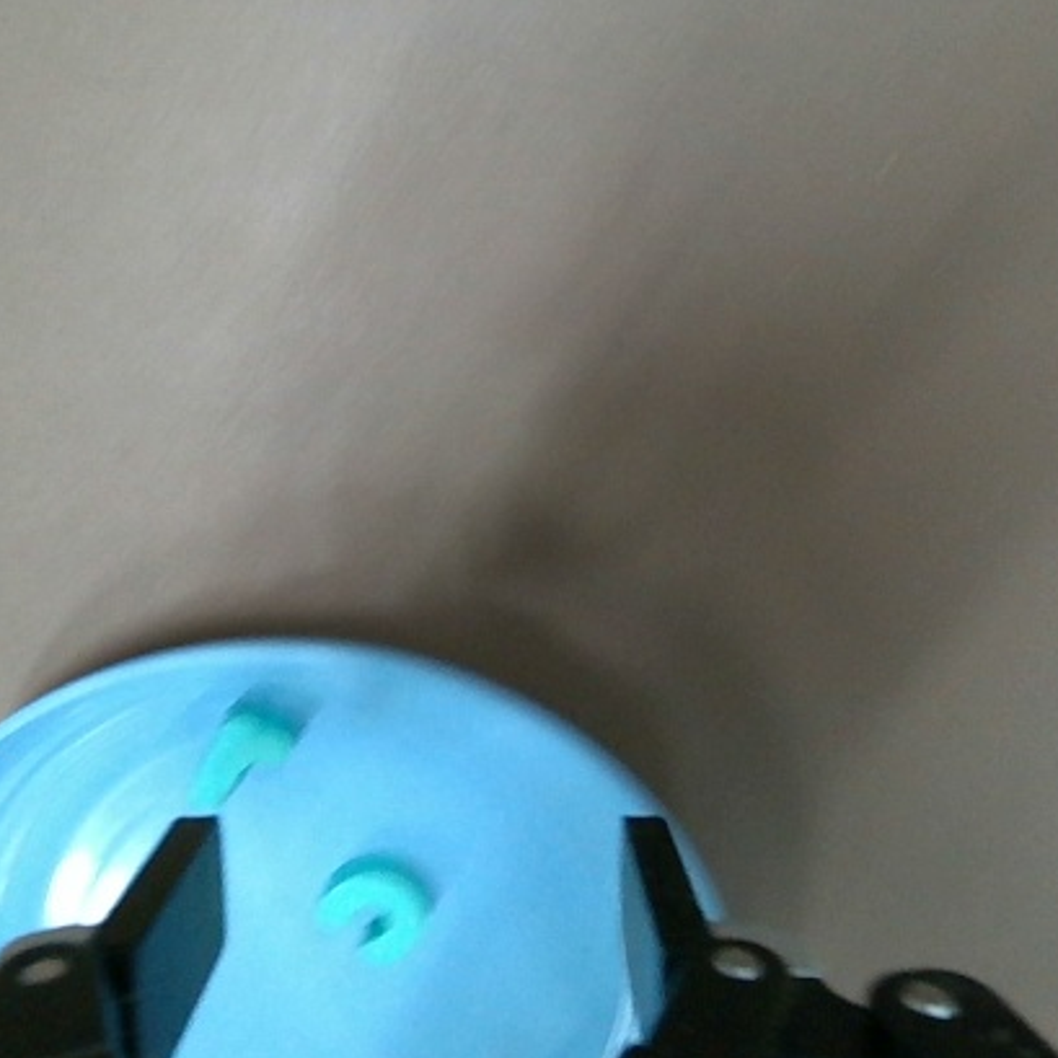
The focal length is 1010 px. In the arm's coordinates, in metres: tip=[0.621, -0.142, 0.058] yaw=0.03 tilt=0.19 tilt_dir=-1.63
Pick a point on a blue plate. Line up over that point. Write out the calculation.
Blue plate: at (503, 756)
Where the gripper would land: (439, 708)
Offset right in the image ≈ 0.014 m
Offset up in the image ≈ -0.013 m
Image right, in the arm's axes = (cos(yaw), sin(yaw)) = (cos(0.03), sin(0.03)) = (1.000, 0.030)
Image up, in the arm's axes = (-sin(yaw), cos(yaw)) = (-0.030, 1.000)
Move = offset right * image right + offset up * image up = 0.014 * (1.000, 0.030) + (-0.013) * (-0.030, 1.000) = (0.014, -0.013) m
New position = tip + move = (0.621, -0.142) + (0.014, -0.013) = (0.635, -0.155) m
Distance to move = sqrt(0.014^2 + (-0.013)^2) = 0.019 m
Lined up before moving (within 0.02 m)? 0.019 < 0.02, so yes
